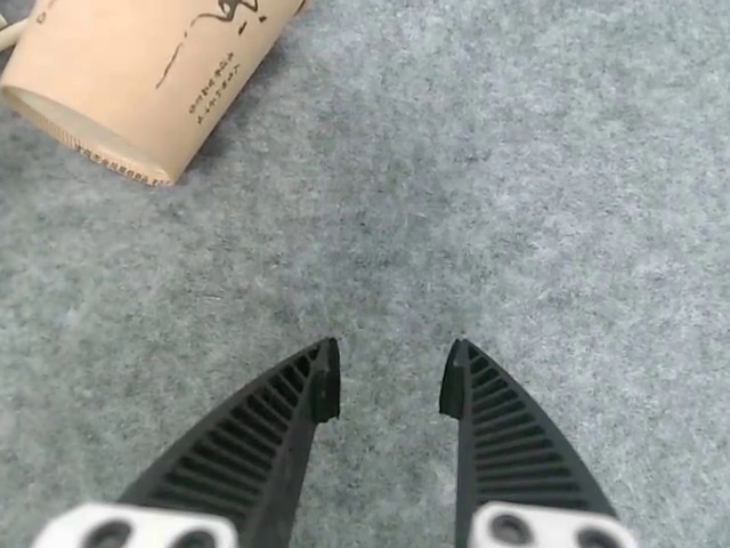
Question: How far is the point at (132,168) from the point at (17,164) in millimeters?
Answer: 42 mm

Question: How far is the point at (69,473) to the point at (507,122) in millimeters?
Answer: 195 mm

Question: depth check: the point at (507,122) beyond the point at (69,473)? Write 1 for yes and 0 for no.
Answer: 1

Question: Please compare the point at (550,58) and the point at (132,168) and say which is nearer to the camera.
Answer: The point at (132,168)

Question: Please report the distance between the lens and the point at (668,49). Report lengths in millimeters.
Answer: 229 mm

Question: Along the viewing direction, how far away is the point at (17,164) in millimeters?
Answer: 183 mm

